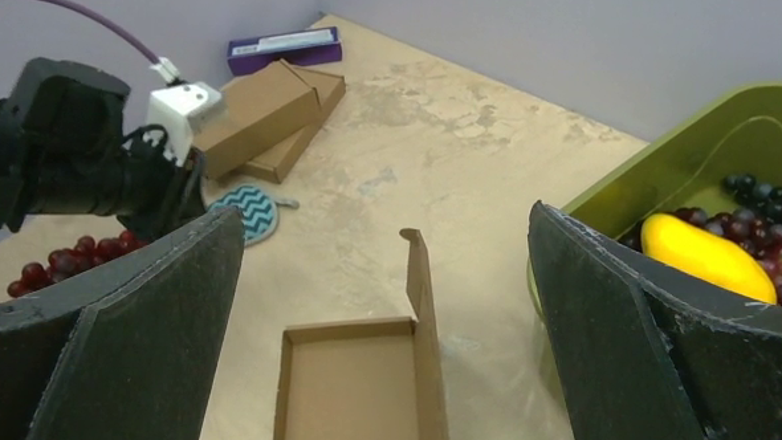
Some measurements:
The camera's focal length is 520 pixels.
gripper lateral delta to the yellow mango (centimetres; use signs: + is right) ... 25
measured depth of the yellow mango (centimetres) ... 46
